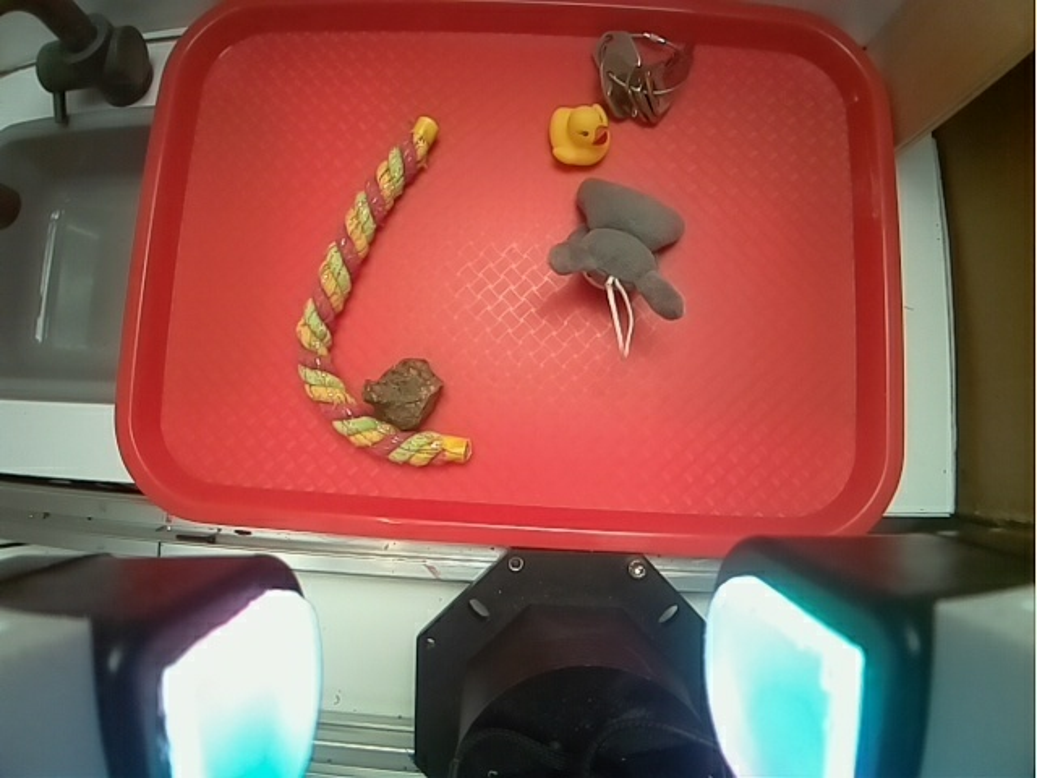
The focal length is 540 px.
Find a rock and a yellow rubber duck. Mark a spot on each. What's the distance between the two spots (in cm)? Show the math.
Rock: at (404, 393), depth: about 26.3 cm
Yellow rubber duck: at (580, 133), depth: about 28.1 cm
Gap across the image: about 16.6 cm
Depth gap = 28.1 - 26.3 = 1.8 cm
Distance = sqrt(gap across the image^2 + depth gap^2) = sqrt(16.6^2 + 1.8^2) = 16.7 cm
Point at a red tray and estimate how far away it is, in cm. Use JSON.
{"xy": [778, 454], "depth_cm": 28.5}
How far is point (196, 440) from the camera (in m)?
0.29
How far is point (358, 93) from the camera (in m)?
0.30
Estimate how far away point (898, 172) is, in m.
0.31
